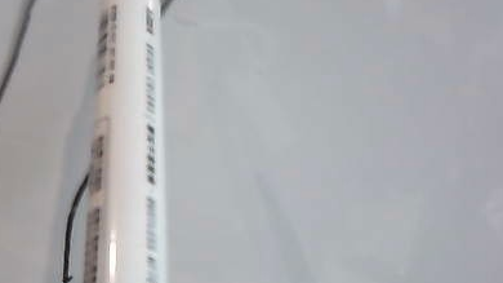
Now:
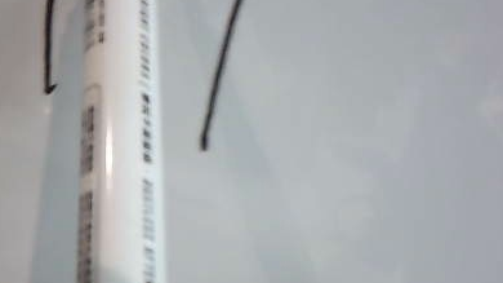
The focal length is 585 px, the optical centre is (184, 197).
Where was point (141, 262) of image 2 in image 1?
moved
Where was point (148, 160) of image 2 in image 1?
moved
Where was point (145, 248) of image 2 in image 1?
moved
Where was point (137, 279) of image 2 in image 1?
moved
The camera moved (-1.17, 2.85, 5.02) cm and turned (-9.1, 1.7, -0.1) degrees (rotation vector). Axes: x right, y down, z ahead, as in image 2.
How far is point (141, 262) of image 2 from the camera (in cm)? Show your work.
In image 1: it moved, so can't triangulate
Depth ≈ 9.5 cm
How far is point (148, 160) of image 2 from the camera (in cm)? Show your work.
In image 1: it moved, so can't triangulate
Depth ≈ 10.4 cm
